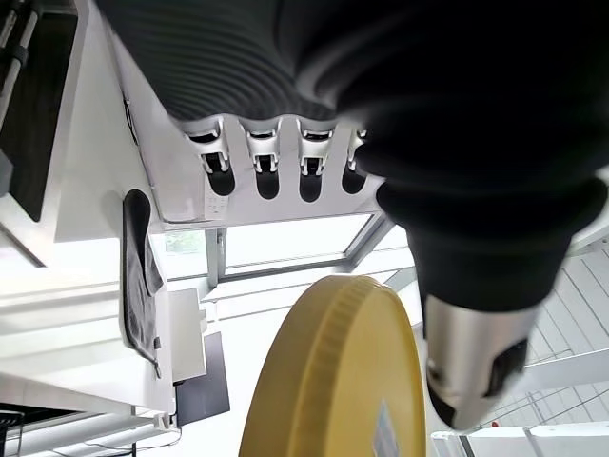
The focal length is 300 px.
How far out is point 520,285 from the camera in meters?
0.061

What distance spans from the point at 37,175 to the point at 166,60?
19.5cm

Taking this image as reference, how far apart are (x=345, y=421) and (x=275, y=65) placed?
5.65 inches

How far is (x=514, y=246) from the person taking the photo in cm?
5.6

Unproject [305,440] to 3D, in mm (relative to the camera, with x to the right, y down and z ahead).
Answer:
(-1, 63, 97)

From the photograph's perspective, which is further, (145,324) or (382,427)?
(145,324)

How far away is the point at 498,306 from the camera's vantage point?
0.064 meters

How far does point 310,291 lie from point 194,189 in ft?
2.531

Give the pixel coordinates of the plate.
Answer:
(343,382)

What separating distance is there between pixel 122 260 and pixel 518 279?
1.491 feet

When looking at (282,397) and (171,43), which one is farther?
(282,397)

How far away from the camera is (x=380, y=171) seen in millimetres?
64

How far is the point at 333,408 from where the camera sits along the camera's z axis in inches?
4.13

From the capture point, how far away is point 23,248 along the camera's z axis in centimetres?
17.2

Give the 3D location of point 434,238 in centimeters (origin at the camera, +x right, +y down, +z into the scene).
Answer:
(2.6, -0.2, 6.2)

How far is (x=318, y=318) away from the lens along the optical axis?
0.126 meters

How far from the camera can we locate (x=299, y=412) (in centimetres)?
10.0

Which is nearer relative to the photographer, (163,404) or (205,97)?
(205,97)
